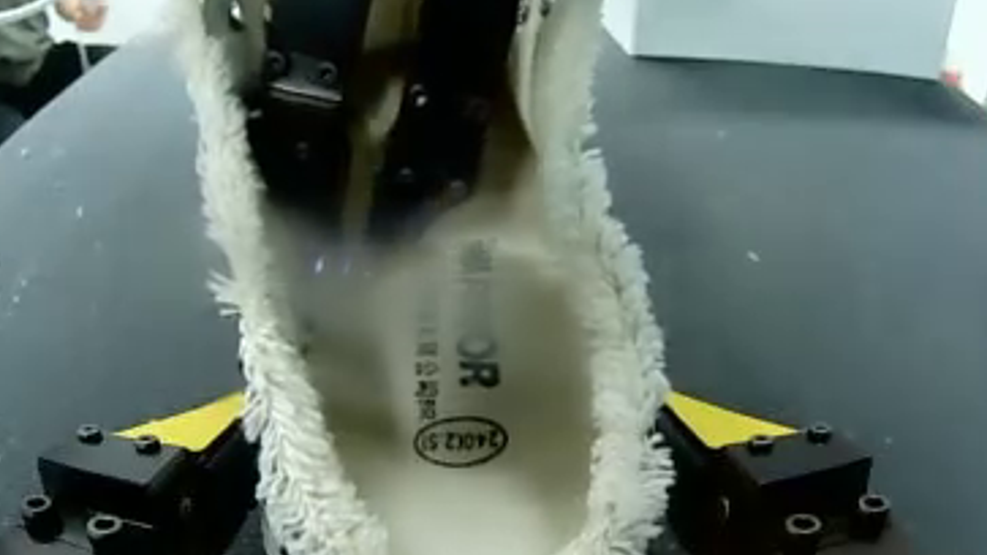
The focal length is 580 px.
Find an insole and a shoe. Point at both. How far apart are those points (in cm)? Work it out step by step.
Insole: pixel (463, 371), depth ~ 11.0 cm
Shoe: pixel (458, 452), depth ~ 9.7 cm
Offset across the image ~ 1.2 cm
Depth offset = 11.0 - 9.7 = 1.3 cm
Distance = sqrt(offset across the image**2 + depth offset**2) = sqrt(1.2**2 + 1.3**2) = 1.8 cm
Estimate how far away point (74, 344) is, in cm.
14.4
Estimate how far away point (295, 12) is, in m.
0.112
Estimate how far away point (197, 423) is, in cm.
8.9
